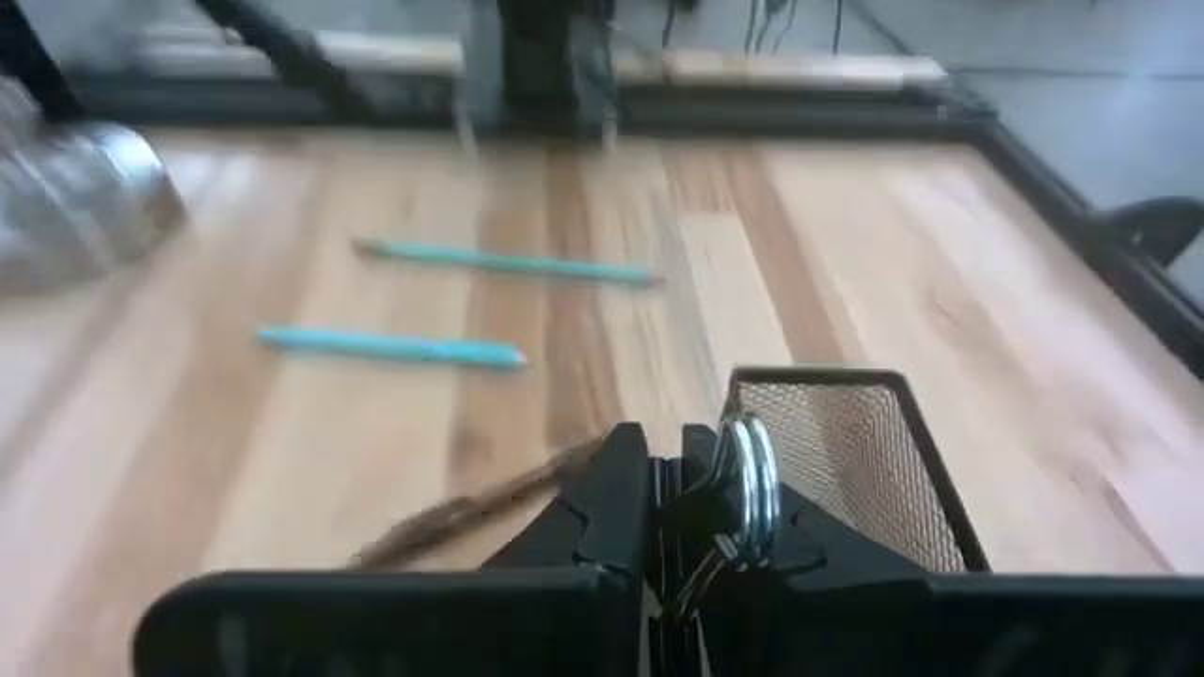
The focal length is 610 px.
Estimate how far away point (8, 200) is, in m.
0.316
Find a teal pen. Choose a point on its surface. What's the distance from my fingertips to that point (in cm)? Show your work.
Where the fingertips would meet: pixel (662, 446), depth ≈ 10.9 cm
Teal pen: pixel (407, 348), depth ≈ 31.4 cm
Forward = object depth − fingertip depth = 31.4 − 10.9 = 20.5 cm
Right of the fingertips ≈ -11.2 cm
Down from the fingertips ≈ -1.5 cm
Straight-line distance = √(forward² + right² + down²) = √(20.5² + (-11.2)² + (-1.5)²) = 23.4 cm
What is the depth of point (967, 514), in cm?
27.0
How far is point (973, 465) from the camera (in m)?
0.288
